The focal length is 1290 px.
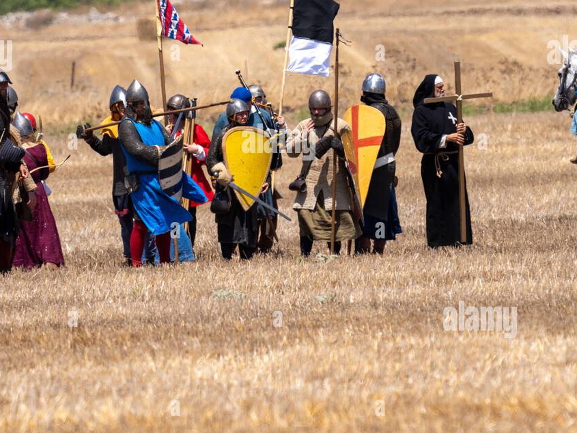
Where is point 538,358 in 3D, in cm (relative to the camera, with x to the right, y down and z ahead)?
(146, 83, 761)

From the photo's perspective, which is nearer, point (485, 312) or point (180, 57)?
point (485, 312)

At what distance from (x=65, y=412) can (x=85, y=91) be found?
3046cm

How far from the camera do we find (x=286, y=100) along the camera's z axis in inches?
1351

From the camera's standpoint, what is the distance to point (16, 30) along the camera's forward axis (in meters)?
60.6

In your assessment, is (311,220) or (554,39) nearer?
(311,220)

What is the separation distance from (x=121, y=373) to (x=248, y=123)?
5.50 meters

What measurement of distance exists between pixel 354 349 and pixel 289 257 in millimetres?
4639

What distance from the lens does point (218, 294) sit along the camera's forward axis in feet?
33.5

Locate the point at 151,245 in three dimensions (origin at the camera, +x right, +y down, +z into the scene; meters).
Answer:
(-1.35, 0.29, 12.72)

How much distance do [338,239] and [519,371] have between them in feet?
17.8

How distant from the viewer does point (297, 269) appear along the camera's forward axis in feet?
37.4

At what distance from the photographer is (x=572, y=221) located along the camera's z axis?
1467cm

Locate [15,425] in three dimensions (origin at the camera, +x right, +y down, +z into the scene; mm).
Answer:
(-1389, 1060, 6590)

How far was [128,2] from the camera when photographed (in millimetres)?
72513

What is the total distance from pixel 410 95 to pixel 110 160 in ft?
40.7

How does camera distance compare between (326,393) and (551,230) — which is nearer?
(326,393)

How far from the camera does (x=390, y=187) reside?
12.8 m

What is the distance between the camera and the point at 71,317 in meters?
9.52

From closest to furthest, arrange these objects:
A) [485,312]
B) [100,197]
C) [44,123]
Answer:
1. [485,312]
2. [100,197]
3. [44,123]

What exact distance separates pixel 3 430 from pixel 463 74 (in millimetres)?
32278

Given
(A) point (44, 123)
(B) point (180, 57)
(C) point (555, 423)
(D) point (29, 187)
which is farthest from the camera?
(B) point (180, 57)

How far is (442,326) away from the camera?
8.72 metres
